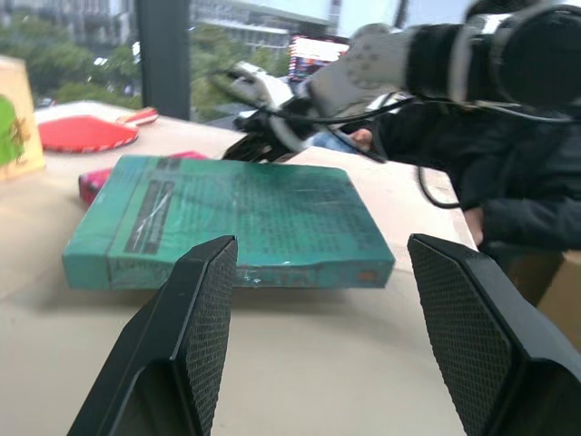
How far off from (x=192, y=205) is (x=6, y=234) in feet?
0.579

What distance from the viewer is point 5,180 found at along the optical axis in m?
0.410

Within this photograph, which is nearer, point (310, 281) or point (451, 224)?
point (310, 281)

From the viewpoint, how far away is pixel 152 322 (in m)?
0.064

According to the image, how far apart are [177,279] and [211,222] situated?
0.714 ft

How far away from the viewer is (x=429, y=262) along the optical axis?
9.2cm

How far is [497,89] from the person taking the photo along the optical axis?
0.258 meters

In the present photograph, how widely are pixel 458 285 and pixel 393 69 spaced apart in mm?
273

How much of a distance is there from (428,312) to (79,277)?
235 mm

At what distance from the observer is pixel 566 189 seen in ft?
2.558

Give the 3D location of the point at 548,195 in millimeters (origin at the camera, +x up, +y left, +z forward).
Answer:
(57, -578, 801)

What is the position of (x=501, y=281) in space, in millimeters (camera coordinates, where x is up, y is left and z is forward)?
(-12, -42, 72)

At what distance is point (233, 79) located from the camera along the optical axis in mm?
387

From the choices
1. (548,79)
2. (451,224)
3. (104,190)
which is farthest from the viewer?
(451,224)

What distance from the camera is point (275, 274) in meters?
0.261

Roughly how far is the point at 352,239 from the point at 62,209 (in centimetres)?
30.2

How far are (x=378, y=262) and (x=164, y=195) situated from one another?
0.188 meters

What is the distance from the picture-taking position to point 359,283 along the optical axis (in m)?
0.283

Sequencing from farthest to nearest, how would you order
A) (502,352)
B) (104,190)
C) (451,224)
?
1. (451,224)
2. (104,190)
3. (502,352)

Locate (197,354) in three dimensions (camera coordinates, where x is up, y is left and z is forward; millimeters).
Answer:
(-25, 17, 65)

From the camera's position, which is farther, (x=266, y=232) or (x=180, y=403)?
(x=266, y=232)

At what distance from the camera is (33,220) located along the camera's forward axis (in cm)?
34.7

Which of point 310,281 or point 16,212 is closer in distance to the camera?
point 310,281
